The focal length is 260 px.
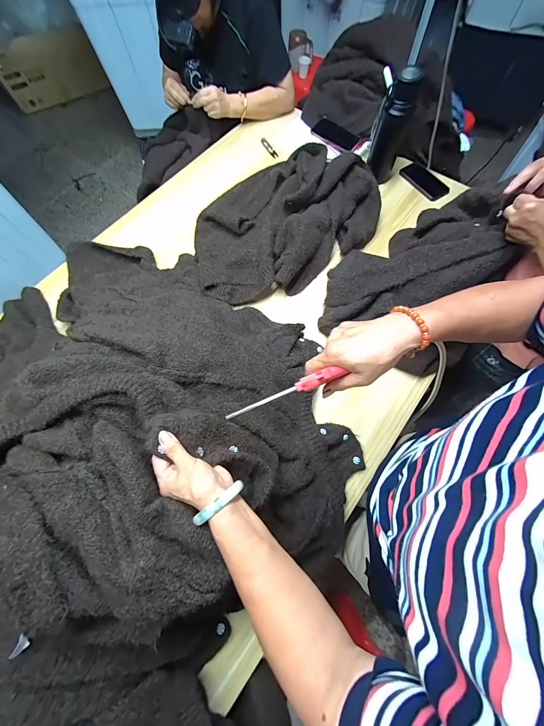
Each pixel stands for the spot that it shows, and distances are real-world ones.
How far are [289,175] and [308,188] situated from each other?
0.449ft

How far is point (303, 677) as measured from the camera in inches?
9.29

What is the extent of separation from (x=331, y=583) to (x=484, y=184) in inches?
98.77

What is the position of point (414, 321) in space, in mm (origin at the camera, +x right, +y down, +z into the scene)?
(161, -47, 296)

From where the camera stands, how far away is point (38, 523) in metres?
0.33

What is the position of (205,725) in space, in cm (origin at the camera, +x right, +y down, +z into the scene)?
(-9.7, 53.1, 38.2)

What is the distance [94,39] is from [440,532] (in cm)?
225.4

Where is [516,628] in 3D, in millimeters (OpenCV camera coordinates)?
(143, 156, 153)

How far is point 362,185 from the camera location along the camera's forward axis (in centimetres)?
72.4

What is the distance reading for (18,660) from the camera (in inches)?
13.55

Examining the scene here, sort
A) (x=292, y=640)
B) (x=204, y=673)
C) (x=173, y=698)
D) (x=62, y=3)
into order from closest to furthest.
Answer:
(x=292, y=640), (x=173, y=698), (x=204, y=673), (x=62, y=3)

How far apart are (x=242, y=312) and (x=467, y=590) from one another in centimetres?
59.4

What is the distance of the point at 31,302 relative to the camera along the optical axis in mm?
690

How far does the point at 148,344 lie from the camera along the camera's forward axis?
0.45 meters

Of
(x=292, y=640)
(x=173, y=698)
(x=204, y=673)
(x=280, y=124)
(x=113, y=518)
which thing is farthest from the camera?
(x=280, y=124)

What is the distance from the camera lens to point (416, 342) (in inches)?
11.57

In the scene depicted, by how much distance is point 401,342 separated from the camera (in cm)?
29.6

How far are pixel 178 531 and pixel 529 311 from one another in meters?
0.48

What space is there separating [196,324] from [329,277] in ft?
1.26

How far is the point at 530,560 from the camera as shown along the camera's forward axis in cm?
16.0

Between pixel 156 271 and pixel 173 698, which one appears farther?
pixel 156 271

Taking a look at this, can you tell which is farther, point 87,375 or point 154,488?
point 87,375

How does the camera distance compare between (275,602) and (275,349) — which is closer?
(275,602)
